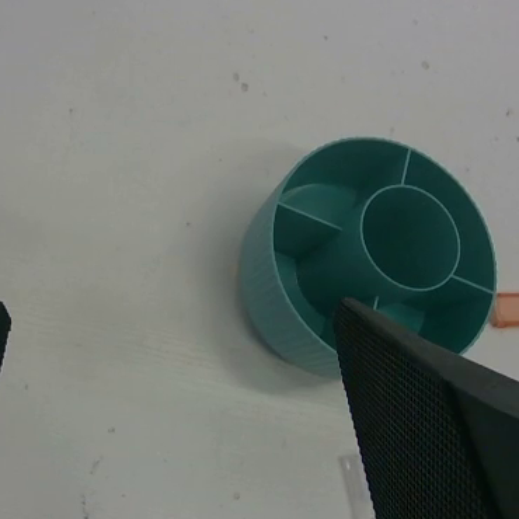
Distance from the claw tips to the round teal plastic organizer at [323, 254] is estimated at 0.21 m.
